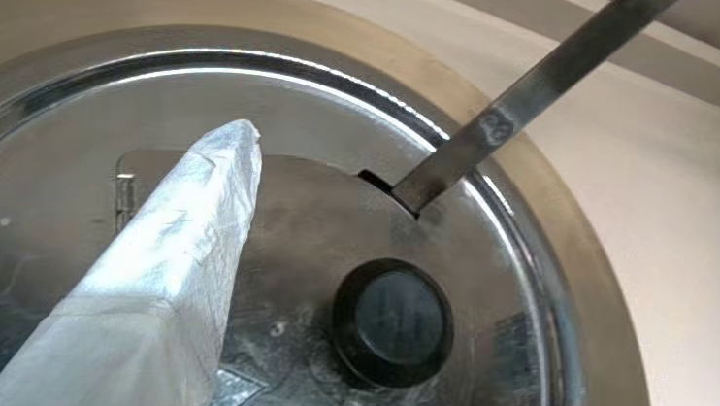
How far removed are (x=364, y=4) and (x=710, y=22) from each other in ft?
0.689

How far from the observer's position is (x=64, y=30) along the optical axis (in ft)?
0.765

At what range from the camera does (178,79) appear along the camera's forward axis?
9.60 inches

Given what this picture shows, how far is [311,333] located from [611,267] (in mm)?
145

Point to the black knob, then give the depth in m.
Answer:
[393, 322], 0.210 m

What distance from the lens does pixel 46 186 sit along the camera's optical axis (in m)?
0.213

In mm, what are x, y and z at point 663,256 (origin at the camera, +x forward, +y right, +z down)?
(297, 151, 27)

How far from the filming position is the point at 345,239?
0.240 m

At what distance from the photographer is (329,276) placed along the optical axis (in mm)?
231

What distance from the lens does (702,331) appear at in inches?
11.19

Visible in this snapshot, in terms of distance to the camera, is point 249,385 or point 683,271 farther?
point 683,271

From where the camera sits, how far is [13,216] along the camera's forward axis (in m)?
0.206

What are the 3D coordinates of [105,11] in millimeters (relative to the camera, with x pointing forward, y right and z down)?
(243, -93, -71)

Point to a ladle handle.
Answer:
(547, 71)

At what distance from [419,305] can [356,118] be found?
88mm

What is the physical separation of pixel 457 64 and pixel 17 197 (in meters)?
0.190

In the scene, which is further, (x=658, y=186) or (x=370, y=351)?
(x=658, y=186)

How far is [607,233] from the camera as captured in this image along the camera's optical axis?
291 mm

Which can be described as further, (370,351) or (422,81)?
(422,81)
